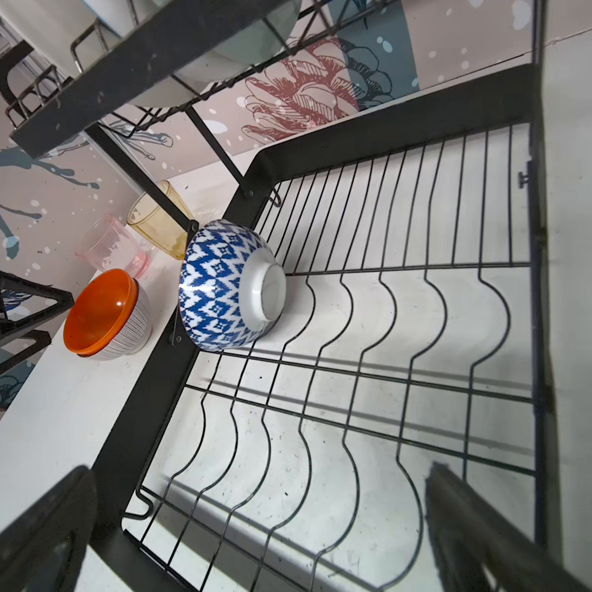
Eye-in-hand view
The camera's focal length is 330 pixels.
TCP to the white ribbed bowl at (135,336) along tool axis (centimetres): 29
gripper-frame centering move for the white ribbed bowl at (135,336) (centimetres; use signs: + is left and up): 15, -15
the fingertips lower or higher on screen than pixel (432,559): higher
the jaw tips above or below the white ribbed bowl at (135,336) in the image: below
